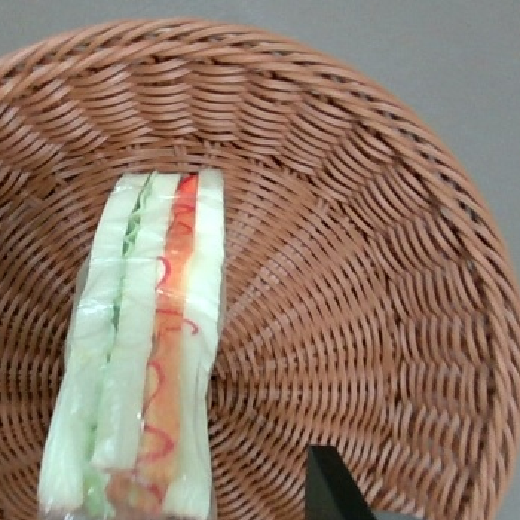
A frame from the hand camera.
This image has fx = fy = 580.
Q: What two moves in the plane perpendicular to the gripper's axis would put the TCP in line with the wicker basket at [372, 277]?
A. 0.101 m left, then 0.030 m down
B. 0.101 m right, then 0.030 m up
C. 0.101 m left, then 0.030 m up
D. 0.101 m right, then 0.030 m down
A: B
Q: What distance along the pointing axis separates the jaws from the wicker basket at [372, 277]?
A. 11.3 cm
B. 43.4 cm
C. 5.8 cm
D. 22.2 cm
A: A
